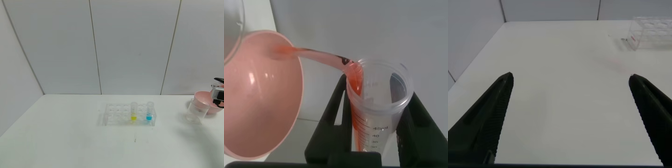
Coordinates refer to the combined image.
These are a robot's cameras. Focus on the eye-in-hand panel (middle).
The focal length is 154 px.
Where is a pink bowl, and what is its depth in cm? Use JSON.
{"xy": [254, 100], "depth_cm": 21.8}
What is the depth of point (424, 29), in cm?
24.7
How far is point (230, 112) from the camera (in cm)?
19.2
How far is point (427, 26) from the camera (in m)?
0.245
